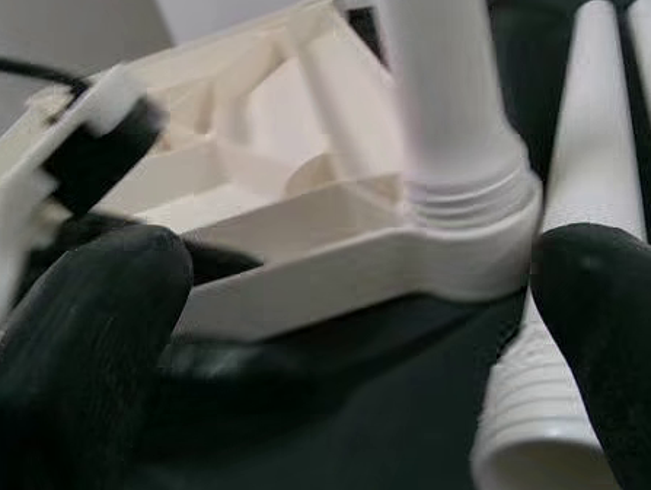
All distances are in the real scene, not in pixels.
* **the spot at pixel (x=130, y=368) to the spot at pixel (x=606, y=346) straight line:** 60 mm
* **the spot at pixel (x=597, y=253) to the spot at pixel (x=415, y=239) straight line:** 153 mm
* **Euclidean the spot at pixel (x=396, y=308)–the spot at pixel (x=89, y=458):** 192 mm
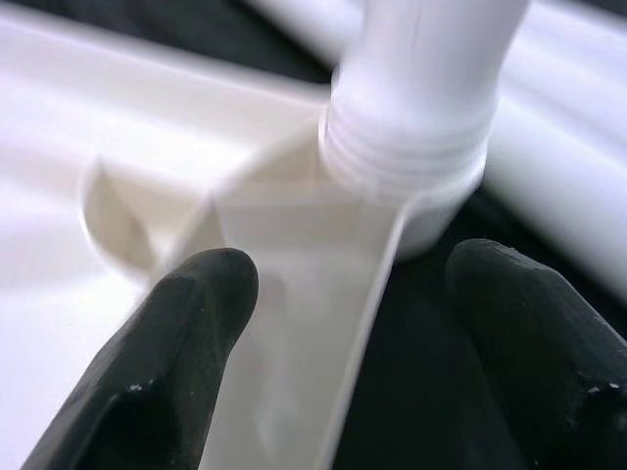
* **the spot at pixel (x=516, y=349) to the spot at pixel (x=549, y=445) straight line:** 16 mm
* **the spot at pixel (x=515, y=290) to the spot at pixel (x=206, y=372) straight line:** 59 mm
* **Euclidean the spot at pixel (x=217, y=251)–the spot at pixel (x=197, y=454):** 47 mm
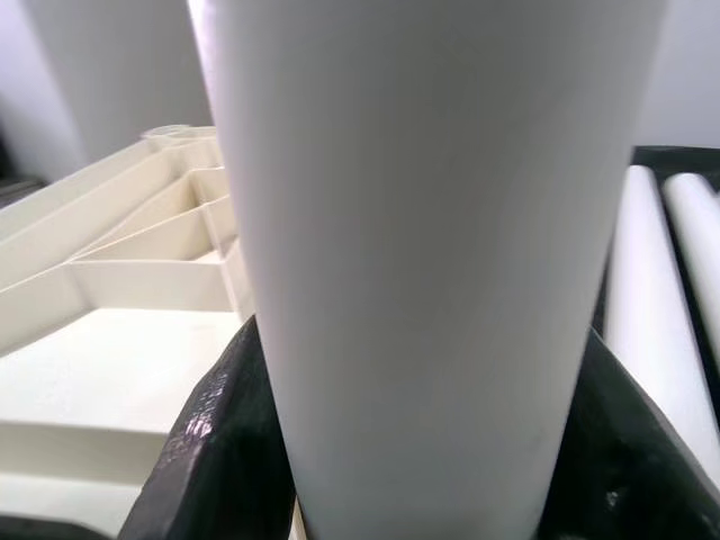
* **the spot at pixel (x=291, y=484) to the spot at pixel (x=525, y=495) straight line:** 31 mm
* **the spot at pixel (x=629, y=379) to the spot at pixel (x=394, y=393) straight line:** 35 mm
* **Euclidean the spot at pixel (x=461, y=433)–the spot at pixel (x=272, y=416):** 25 mm
